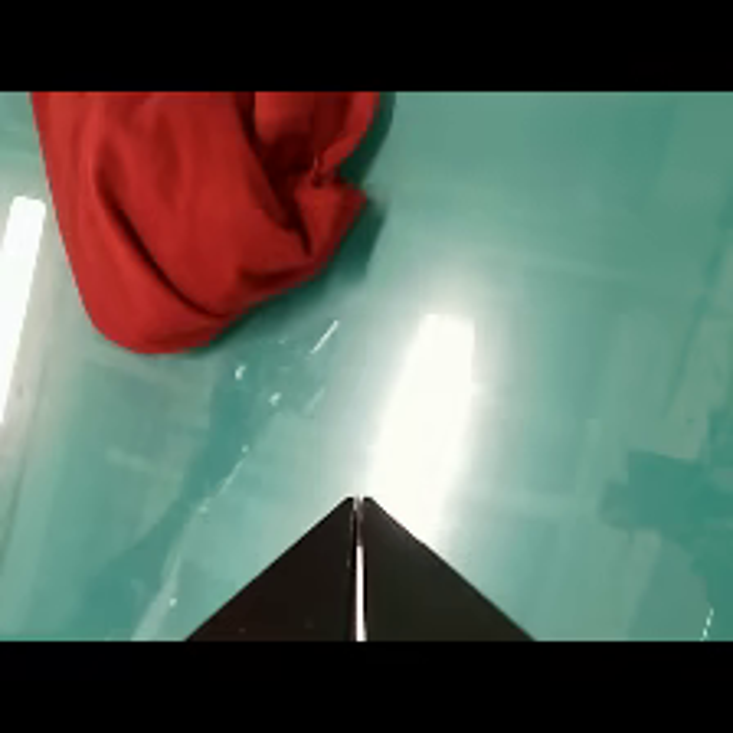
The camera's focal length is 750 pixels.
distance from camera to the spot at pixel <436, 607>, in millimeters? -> About 112 mm.
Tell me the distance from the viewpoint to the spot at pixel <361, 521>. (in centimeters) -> I'd estimate 15.1 cm.
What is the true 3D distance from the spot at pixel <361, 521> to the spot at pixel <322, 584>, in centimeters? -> approx 3.1 cm
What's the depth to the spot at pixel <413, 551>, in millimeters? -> Close to 134 mm.
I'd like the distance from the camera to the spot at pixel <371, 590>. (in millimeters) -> Roughly 132 mm from the viewpoint.
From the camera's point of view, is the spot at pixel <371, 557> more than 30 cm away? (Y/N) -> N
